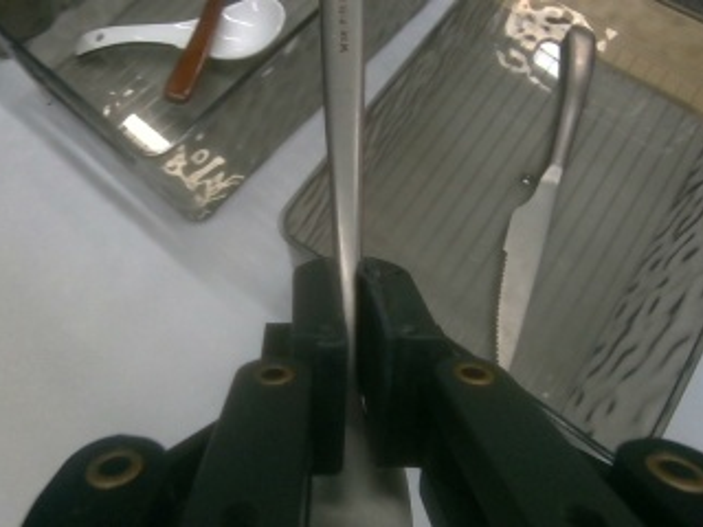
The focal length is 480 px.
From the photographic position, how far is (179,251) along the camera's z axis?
0.847 ft

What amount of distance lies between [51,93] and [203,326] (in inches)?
6.79

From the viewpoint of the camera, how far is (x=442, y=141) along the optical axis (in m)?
0.289

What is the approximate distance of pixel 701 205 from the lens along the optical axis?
9.99 inches

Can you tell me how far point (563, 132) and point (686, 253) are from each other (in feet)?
0.321

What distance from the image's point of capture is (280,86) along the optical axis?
0.234 meters

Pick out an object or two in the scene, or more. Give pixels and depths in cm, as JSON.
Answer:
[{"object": "thin steel utensil handle", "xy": [341, 132], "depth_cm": 9.0}, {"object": "knife", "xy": [543, 207], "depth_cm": 28.0}]

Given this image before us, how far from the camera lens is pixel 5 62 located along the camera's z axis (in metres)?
0.288

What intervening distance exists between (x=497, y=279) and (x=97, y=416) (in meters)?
0.220

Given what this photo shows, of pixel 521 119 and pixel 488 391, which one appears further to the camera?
pixel 521 119

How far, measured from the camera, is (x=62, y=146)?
0.273 meters

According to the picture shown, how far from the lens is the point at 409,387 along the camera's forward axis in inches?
2.96

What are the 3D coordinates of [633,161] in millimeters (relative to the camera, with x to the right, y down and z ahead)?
(164, -60, 295)

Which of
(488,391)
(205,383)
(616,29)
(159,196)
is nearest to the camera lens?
(488,391)

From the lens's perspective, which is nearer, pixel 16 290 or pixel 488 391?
pixel 488 391

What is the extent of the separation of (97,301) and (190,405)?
0.076 m

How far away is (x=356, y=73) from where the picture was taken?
0.089 meters

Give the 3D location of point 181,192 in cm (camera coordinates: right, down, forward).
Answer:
(-8.4, -3.5, 22.8)
